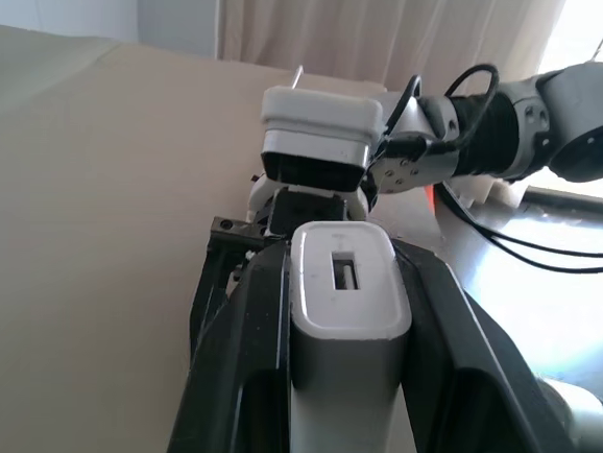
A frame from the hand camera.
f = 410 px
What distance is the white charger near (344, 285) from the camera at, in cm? 8.4cm
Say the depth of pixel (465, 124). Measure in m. 0.276m
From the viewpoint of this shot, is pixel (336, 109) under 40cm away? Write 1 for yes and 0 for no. 1
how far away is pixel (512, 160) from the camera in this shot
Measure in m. 0.286m
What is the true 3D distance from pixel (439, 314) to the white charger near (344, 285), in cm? 2.2cm
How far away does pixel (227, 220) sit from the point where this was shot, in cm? 21.4cm
